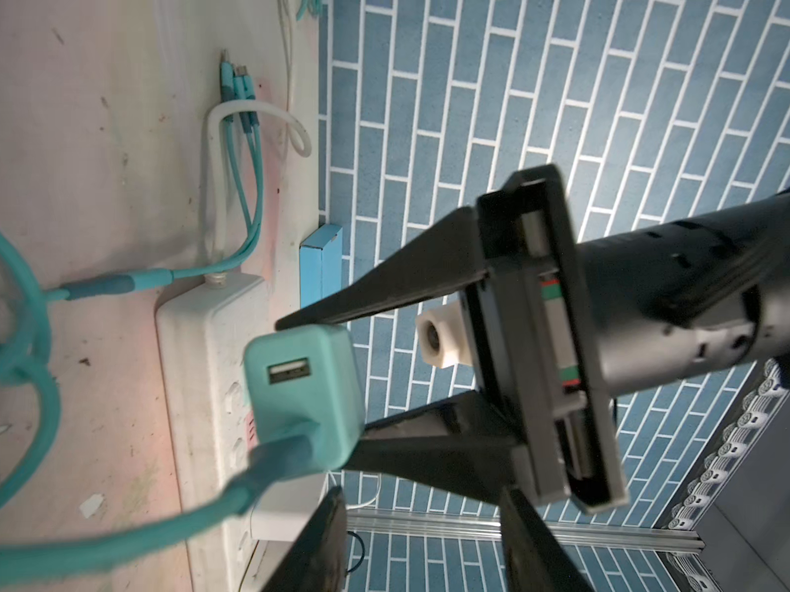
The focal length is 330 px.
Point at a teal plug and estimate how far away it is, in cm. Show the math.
Location: (300, 371)
Edges: (292, 329), (320, 471)
Span in pixels = √((320 - 292)² + (471 - 329)²) = 145 px
True span ≈ 4.0 cm
Distance = focal length × true span / span in pixels = 330 × 4.0 / 145 = 9.1 cm
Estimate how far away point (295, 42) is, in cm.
33.1
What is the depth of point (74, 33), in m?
0.12
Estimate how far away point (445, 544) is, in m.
0.75
